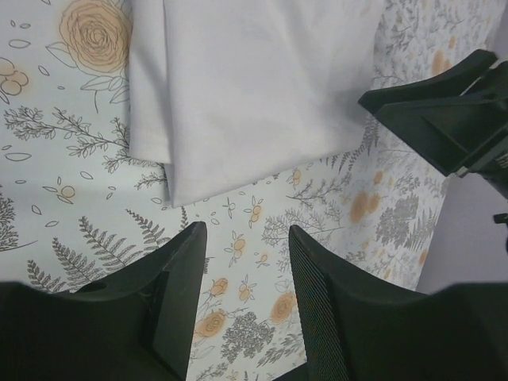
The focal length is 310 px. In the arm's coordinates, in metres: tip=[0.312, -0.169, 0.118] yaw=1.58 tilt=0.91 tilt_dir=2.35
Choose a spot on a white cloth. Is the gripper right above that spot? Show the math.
White cloth: at (265, 82)
Where the gripper would land: (149, 187)
Error right in the image ~ 0.085 m
Error up in the image ~ 0.072 m
Image right, in the arm's axes = (cos(yaw), sin(yaw)) = (cos(1.58), sin(1.58)) = (-0.009, 1.000)
Image up, in the arm's axes = (-sin(yaw), cos(yaw)) = (-1.000, -0.009)
Move = error right * image right + error up * image up = 0.085 * (-0.009, 1.000) + 0.072 * (-1.000, -0.009) = (-0.073, 0.084) m
New position = tip + move = (0.312, -0.169) + (-0.073, 0.084) = (0.239, -0.085) m
Length of the move = sqrt((-0.073)**2 + 0.084**2) = 0.111 m
Lined up (within 0.02 m)? 0.111 >= 0.02, so no
